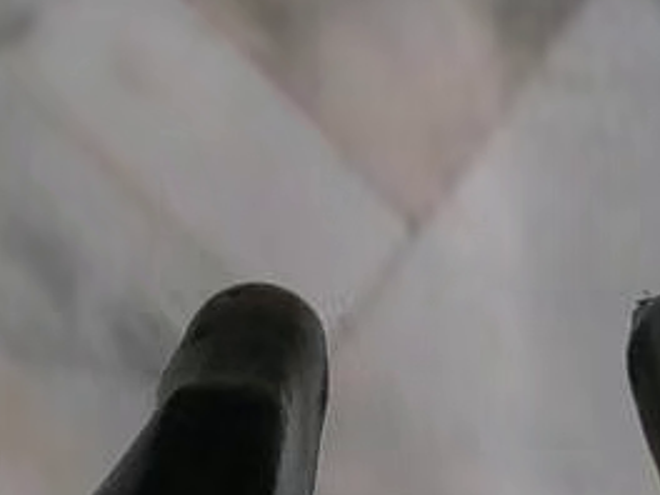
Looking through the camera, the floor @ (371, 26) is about 687 mm away.
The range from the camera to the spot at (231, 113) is 682 mm.
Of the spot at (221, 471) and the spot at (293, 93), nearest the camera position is the spot at (221, 471).
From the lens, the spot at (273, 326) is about 93 mm away.
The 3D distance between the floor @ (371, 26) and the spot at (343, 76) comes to 40 mm.
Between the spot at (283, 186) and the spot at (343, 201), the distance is 41 mm.
